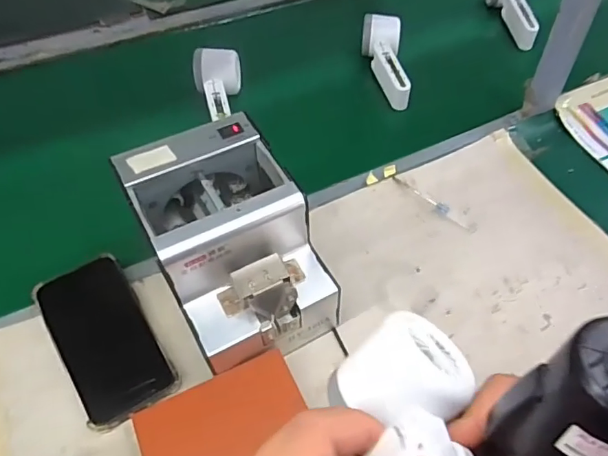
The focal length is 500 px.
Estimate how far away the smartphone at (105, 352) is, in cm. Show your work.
Opposite edges: (73, 269), (139, 410)
Real span across the view ≈ 14.3 cm
Span in pixels = √((139 − 73)² + (410 − 269)²) = 156 px
Distance = focal length × real span / span in pixels = 500 × 14.3 / 156 = 45.8 cm
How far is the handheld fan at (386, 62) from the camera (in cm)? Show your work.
Opposite edges: (377, 14), (393, 109)
Real span across the view ≈ 14.2 cm
Span in pixels = √((393 − 377)² + (109 − 14)²) = 96 px
Distance = focal length × real span / span in pixels = 500 × 14.2 / 96 = 74.0 cm
